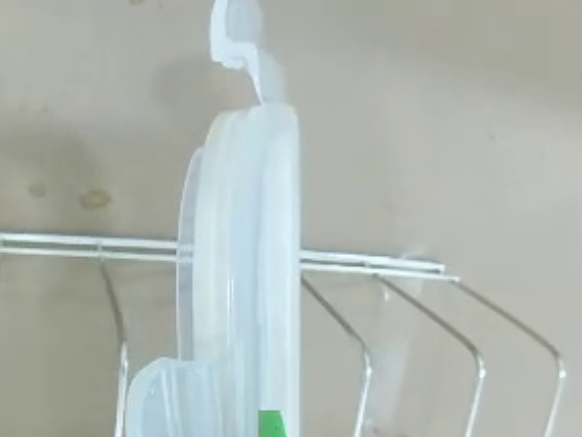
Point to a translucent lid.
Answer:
[230, 362]

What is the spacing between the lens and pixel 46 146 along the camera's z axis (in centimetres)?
27.0

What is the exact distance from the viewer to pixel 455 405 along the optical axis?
1.132ft

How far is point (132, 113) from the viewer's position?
278 millimetres

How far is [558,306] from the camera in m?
0.354

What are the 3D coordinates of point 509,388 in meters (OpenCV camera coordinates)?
(0.109, 0.082, 0.353)

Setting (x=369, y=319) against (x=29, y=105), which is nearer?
(x=29, y=105)

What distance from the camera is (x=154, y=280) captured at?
0.291m

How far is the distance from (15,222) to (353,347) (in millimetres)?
152

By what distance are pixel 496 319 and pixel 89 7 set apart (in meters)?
0.227

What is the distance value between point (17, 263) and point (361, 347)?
0.488ft

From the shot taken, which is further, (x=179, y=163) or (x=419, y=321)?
(x=419, y=321)

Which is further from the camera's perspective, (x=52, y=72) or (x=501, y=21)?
(x=501, y=21)

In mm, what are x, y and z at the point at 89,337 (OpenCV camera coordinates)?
(-80, 47, 286)

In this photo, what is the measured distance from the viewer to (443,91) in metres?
0.316

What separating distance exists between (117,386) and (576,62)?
0.255 m

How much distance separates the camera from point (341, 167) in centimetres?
30.7

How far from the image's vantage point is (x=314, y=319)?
1.029ft
